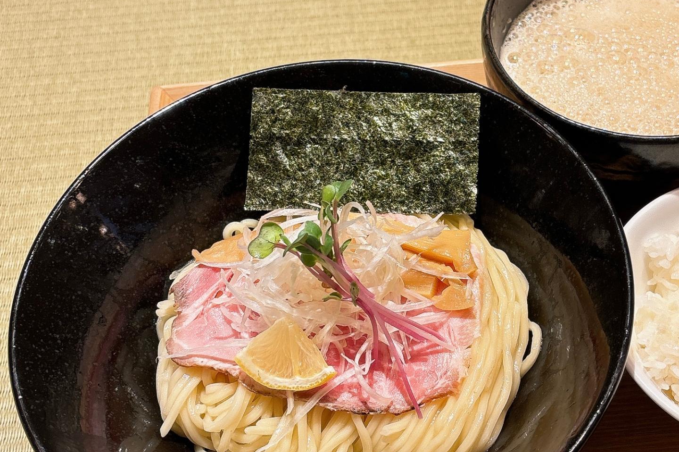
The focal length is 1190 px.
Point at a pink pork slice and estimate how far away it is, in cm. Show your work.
Pixel: (342, 391)
Edge pixels: (172, 323), (464, 374)
Size in the image = √((464 - 172)² + (374 - 323)²) = 296 px
Physical size ≈ 10.9 cm
Depth = focal length × physical size / size in the image = 1190 × 10.9 / 296 = 43.8 cm
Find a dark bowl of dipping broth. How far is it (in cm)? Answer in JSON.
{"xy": [646, 48], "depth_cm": 53.8}
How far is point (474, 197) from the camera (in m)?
0.480
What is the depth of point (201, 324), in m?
0.441
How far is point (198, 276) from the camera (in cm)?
45.3
